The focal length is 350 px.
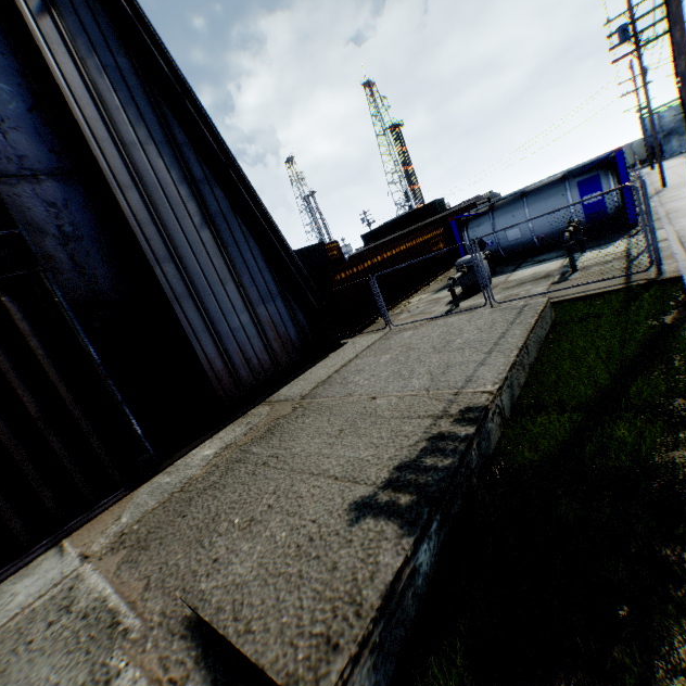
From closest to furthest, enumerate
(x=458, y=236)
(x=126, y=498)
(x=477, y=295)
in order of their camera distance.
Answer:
(x=126, y=498) < (x=477, y=295) < (x=458, y=236)

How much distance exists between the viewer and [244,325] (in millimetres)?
9309

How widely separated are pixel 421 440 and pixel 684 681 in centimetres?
269

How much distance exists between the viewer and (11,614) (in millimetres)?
4346

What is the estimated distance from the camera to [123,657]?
10.1 ft

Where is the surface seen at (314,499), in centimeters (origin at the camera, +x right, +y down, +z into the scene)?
(-34, 187, 412)

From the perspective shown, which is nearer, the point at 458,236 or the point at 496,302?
the point at 496,302

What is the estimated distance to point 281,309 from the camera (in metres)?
10.3

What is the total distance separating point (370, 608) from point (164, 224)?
8559mm

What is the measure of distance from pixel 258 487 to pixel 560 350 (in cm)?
568

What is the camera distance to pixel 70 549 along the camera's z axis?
5390mm

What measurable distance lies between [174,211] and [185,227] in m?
0.42

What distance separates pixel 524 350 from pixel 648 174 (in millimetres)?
38303

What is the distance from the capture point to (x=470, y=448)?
4.03 metres

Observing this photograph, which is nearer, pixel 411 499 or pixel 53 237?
pixel 411 499

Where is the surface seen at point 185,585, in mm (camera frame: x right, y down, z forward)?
(-1638, 2525, 3605)

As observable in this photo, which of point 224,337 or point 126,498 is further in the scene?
point 224,337

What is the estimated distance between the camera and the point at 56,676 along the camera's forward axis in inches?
124

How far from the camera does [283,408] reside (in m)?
7.76

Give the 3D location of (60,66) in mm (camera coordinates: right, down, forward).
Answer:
(-5765, -5631, 7137)

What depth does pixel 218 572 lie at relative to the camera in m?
3.59

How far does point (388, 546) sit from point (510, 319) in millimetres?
5864

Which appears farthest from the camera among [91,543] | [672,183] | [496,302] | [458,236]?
[672,183]
